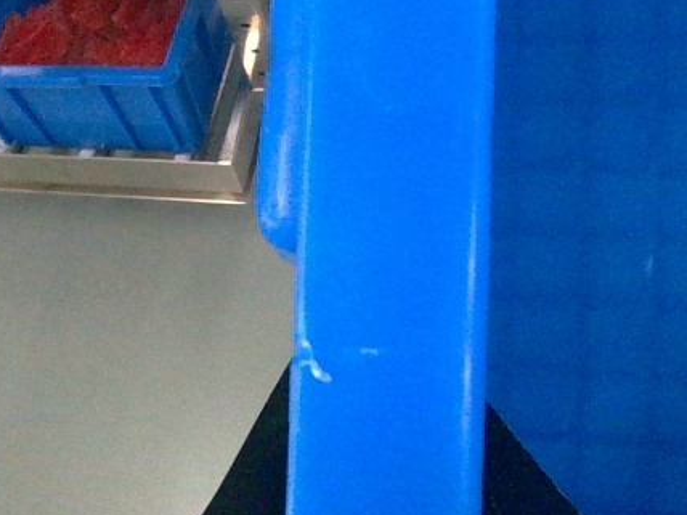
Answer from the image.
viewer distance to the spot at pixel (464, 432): 6.2 centimeters
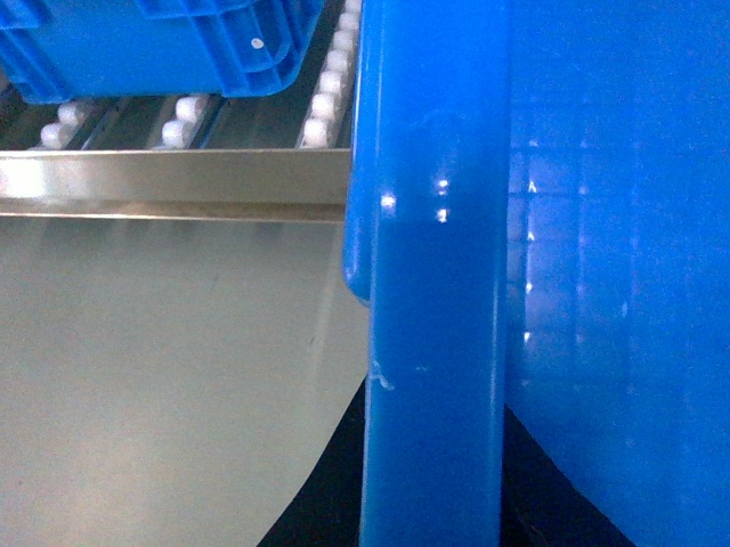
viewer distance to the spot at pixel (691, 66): 20.6 centimeters
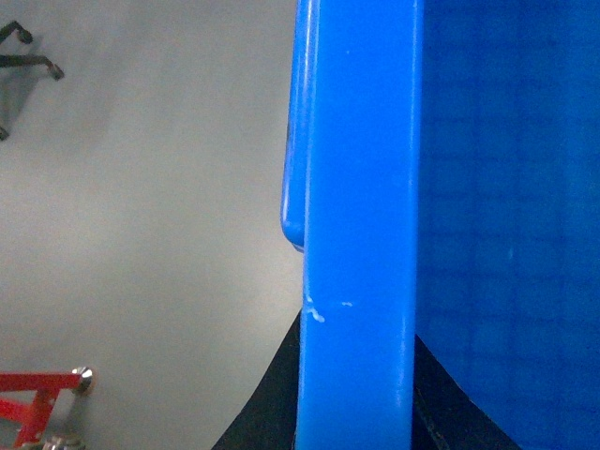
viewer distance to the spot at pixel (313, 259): 6.3 centimeters
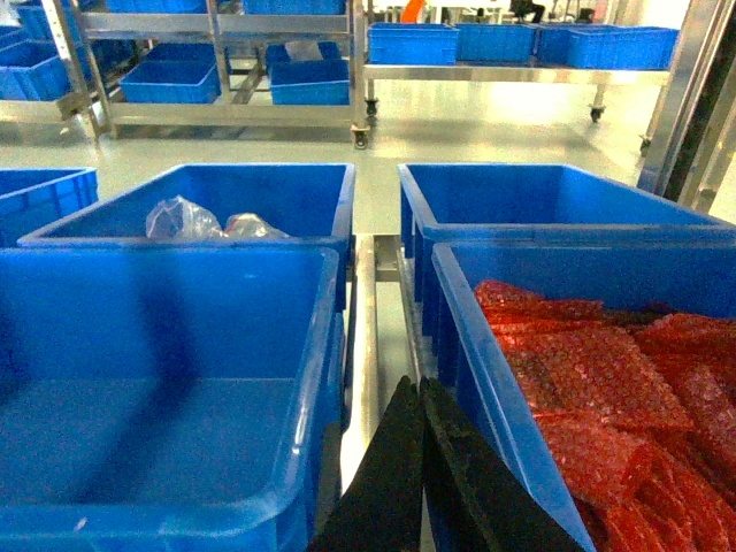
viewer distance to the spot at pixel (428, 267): 49.7 centimeters
